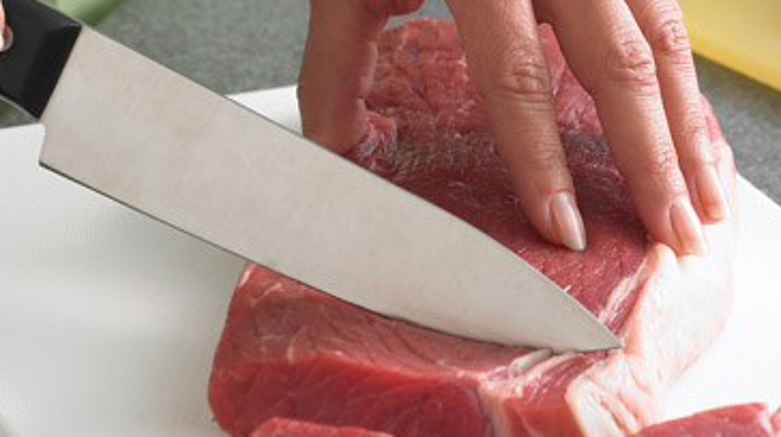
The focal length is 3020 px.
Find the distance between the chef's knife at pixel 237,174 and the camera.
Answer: 32.5 in
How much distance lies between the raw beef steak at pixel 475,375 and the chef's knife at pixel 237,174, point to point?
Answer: 3.4 in
